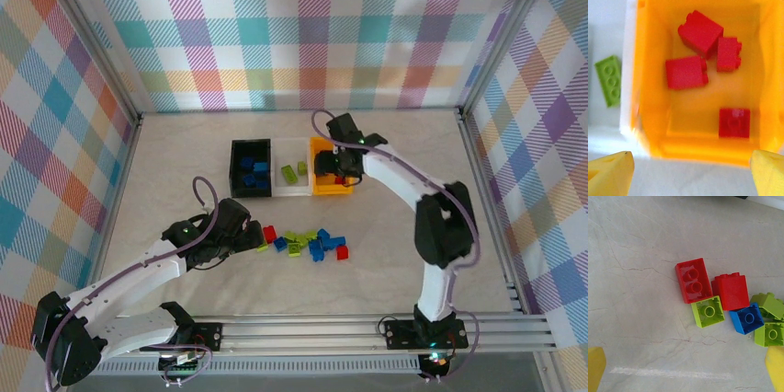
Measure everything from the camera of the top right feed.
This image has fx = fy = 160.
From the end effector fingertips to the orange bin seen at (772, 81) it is 9 cm.
